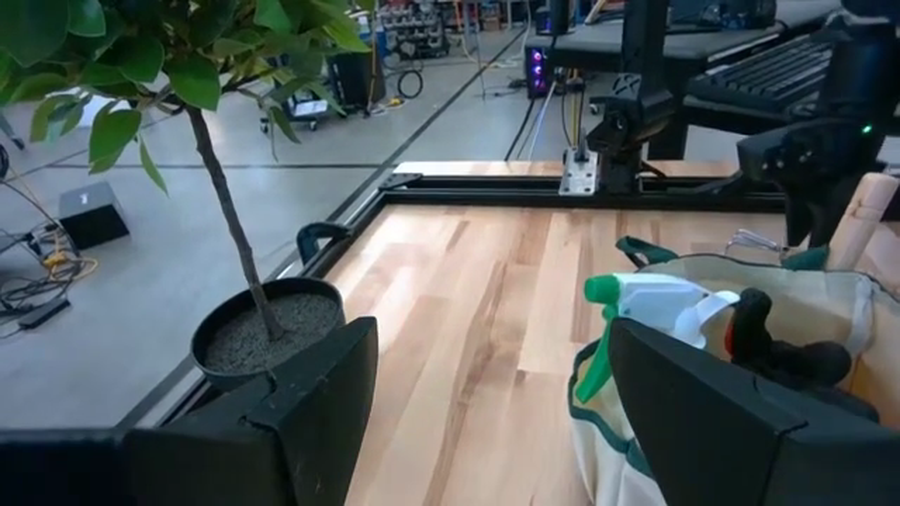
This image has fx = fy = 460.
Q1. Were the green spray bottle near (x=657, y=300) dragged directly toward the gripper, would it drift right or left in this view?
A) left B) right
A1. A

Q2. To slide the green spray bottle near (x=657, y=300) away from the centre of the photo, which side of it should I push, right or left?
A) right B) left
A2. B

